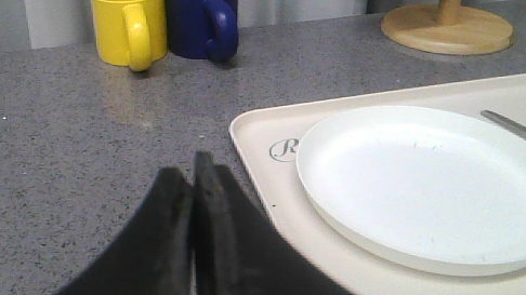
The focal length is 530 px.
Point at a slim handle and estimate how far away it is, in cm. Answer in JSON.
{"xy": [133, 13], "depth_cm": 58.4}
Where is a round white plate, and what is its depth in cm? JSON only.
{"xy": [430, 188], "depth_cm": 39.7}
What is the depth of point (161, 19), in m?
0.626
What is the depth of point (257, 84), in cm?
57.0
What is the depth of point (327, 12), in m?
0.737
